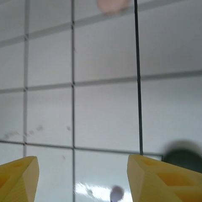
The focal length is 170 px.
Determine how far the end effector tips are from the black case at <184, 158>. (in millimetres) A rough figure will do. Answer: 156
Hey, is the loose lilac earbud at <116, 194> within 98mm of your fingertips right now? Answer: no
